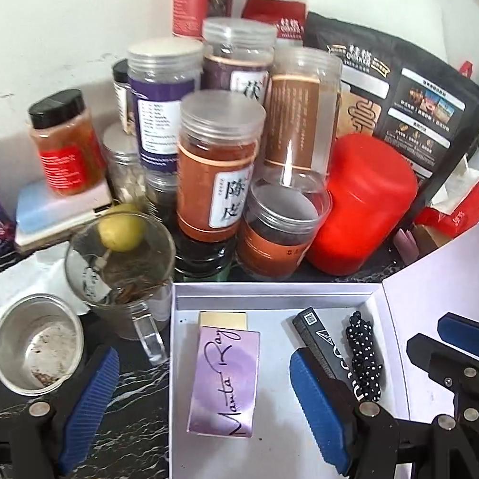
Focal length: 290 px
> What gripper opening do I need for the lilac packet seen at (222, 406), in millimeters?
49
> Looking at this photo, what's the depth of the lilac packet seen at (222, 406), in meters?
0.207
